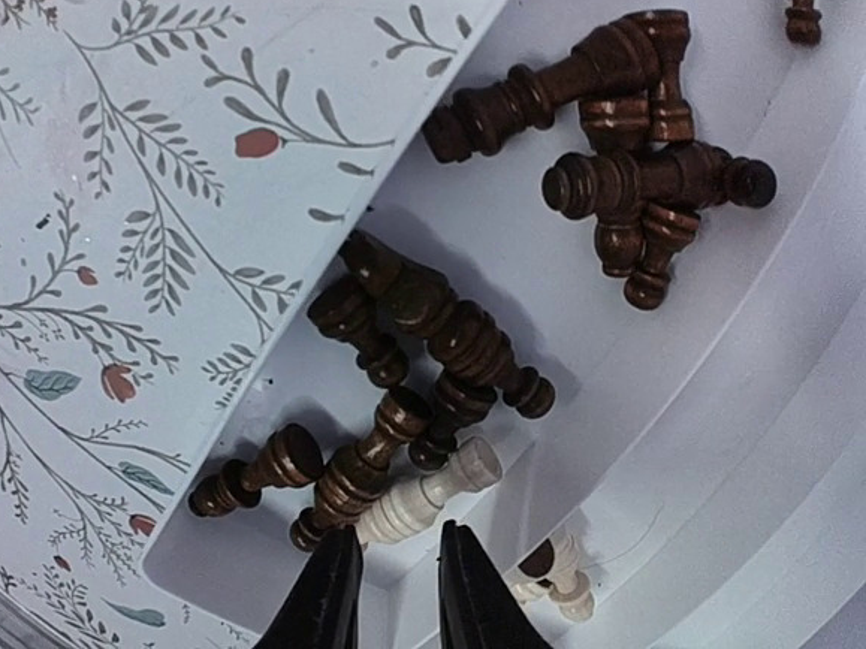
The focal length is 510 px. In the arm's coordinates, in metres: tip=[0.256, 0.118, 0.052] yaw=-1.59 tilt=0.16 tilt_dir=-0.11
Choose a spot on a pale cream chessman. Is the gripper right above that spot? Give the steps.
Pale cream chessman: pixel (409, 510)
Spot straight below the gripper: (393, 461)
Gap right in the image ≈ 0.004 m
Gap up in the image ≈ -0.015 m
Image right, in the arm's axes = (cos(yaw), sin(yaw)) = (cos(-1.59), sin(-1.59)) = (-0.019, -1.000)
Image up, in the arm's axes = (-sin(yaw), cos(yaw)) = (1.000, -0.019)
Move = gap right × image right + gap up × image up = 0.004 × (-0.019, -1.000) + (-0.015) × (1.000, -0.019) = (-0.015, -0.004) m
Goal = tip + move = (0.256, 0.118) + (-0.015, -0.004) = (0.241, 0.114) m
Length of the move = √((-0.015)² + (-0.004)²) = 0.016 m
Lined up (within 0.02 m)? 0.016 < 0.02, so yes
